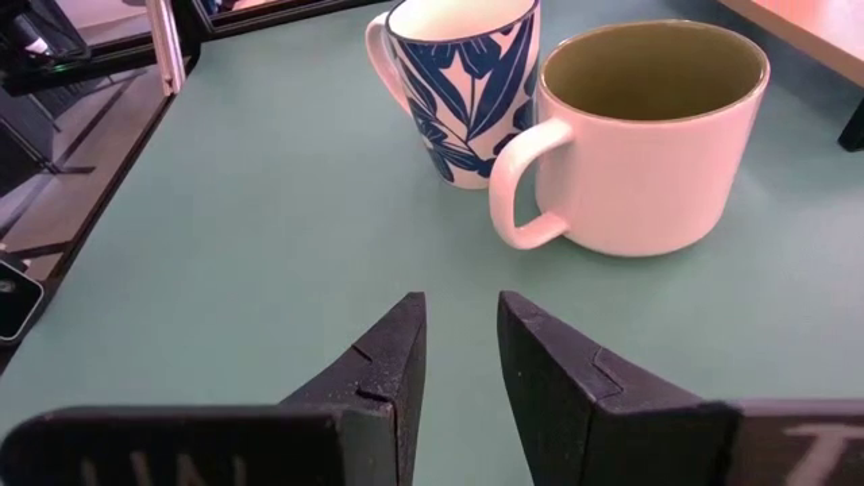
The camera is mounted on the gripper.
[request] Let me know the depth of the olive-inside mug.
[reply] ~17.4 centimeters.
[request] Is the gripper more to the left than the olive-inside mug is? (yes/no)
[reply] Yes.
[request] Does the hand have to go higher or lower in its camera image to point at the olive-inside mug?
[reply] Up.
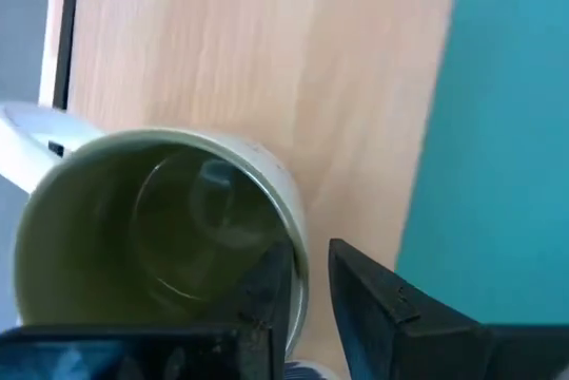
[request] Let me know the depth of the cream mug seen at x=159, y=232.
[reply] ~17.3 centimeters.
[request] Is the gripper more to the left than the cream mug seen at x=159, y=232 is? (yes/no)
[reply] No.
